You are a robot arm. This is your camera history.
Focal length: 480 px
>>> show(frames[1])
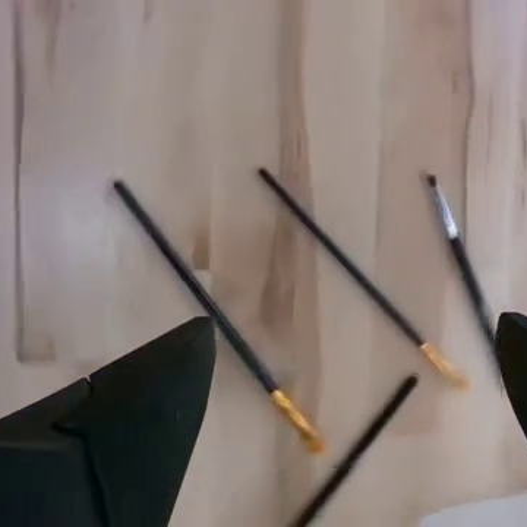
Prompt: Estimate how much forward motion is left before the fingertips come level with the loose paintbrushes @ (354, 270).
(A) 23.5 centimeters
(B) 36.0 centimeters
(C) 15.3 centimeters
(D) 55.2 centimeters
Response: (C) 15.3 centimeters

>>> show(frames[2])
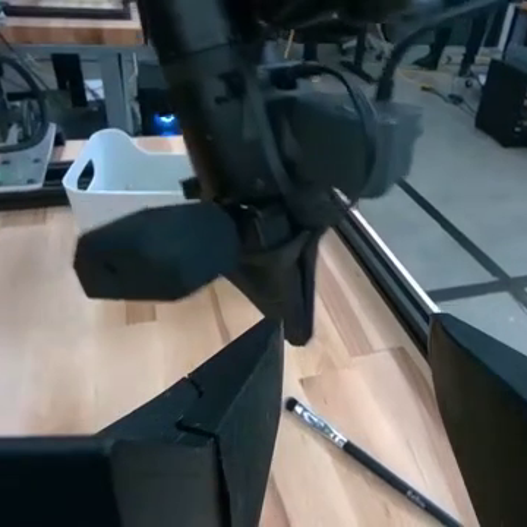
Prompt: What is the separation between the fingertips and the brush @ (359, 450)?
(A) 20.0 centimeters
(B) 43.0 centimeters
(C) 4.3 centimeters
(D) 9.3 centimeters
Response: (A) 20.0 centimeters

